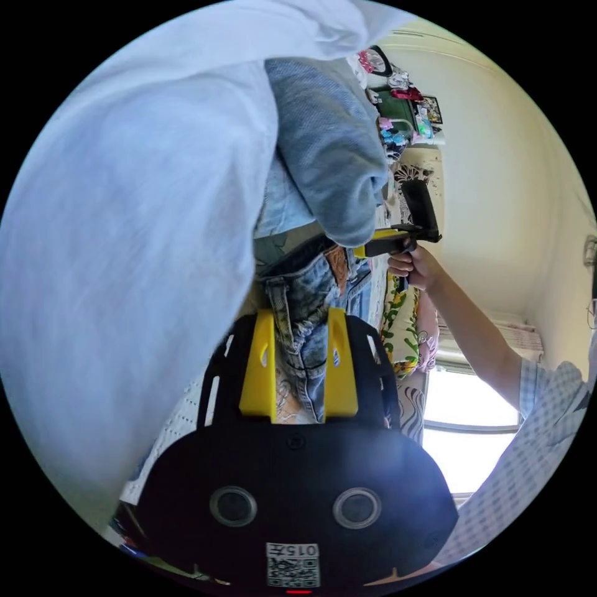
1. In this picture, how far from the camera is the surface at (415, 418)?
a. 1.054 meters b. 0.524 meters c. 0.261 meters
a.
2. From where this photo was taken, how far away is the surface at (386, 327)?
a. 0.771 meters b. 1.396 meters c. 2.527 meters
b.
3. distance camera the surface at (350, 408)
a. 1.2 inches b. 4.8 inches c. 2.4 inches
c.
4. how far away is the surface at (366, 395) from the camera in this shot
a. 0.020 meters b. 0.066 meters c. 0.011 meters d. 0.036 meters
b.
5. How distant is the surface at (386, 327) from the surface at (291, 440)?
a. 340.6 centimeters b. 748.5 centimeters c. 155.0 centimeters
c.
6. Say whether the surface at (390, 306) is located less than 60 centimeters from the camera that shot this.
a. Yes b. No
b.
